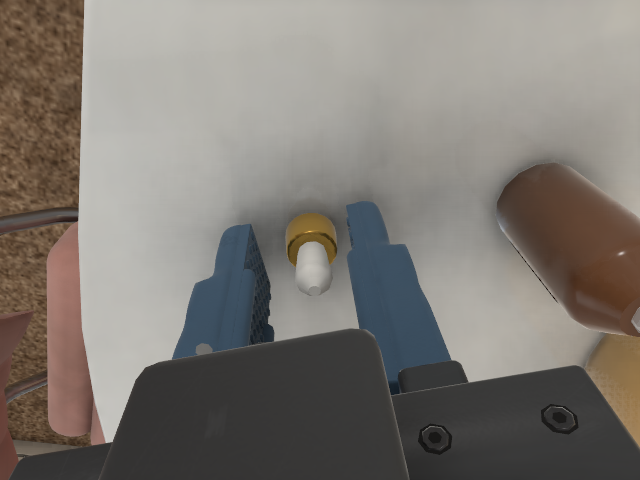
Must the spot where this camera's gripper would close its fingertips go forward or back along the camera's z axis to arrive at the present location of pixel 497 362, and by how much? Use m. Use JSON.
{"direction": "forward", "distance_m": 0.052}

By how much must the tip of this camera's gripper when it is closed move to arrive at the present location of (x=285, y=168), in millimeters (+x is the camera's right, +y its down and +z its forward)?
(-7, -27, -6)

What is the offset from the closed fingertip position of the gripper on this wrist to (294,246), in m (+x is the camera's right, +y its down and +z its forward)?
(-0.004, 0.000, -0.005)

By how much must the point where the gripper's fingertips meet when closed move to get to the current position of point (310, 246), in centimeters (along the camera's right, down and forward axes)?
(0.2, 0.0, -0.8)

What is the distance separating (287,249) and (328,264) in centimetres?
1.7

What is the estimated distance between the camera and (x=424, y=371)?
0.277 ft

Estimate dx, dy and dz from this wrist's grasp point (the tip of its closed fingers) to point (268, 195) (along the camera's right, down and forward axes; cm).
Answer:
(-1.3, -1.8, -0.1)

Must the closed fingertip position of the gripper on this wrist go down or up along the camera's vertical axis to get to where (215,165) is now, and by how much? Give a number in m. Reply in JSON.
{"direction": "up", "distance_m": 0.028}

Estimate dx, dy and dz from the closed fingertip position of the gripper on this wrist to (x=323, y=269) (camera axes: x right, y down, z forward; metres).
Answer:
(0.006, 0.007, -0.019)

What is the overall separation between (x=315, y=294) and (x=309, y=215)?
3.3cm

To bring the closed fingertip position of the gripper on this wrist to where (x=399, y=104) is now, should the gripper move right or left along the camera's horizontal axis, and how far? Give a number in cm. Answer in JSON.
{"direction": "right", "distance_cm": 3.0}

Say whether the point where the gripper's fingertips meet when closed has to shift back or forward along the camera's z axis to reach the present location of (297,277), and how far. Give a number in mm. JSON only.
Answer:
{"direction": "back", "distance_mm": 18}

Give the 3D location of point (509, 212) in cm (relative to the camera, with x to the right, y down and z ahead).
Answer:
(6.5, -0.9, 15.3)

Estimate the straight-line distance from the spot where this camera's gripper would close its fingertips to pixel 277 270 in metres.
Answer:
0.02

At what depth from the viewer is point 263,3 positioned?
12.5cm

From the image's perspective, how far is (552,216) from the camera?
0.438ft

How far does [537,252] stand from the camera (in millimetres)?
135

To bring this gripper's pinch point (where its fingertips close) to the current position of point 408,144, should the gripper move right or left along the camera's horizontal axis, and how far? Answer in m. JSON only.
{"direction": "right", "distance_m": 0.035}

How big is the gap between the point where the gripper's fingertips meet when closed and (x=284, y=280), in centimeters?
2.6
